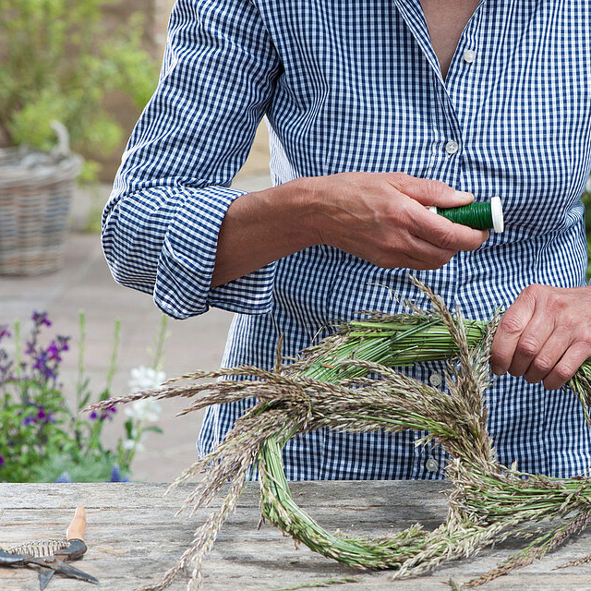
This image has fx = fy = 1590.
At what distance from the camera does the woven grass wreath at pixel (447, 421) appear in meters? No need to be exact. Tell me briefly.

The camera is 1.3 meters from the woven grass wreath at pixel (447, 421).

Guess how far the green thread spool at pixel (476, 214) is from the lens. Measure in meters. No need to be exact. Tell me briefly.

It's 1.3 meters away.

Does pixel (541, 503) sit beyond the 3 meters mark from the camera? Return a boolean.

false

